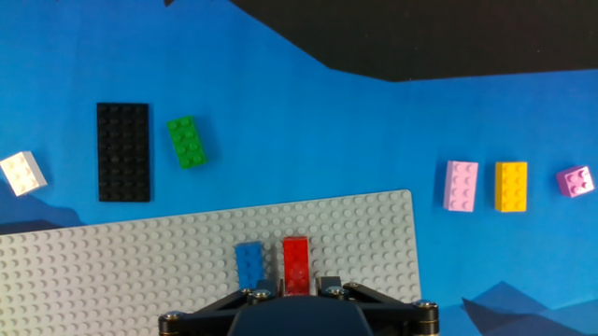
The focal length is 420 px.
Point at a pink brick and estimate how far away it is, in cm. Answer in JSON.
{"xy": [462, 171], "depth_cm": 27.5}
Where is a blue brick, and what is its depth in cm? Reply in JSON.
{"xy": [249, 264], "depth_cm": 27.1}
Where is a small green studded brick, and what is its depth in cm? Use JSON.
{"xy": [181, 126], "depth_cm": 26.9}
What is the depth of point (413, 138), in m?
0.28
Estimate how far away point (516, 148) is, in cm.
28.4
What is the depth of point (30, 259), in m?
0.28
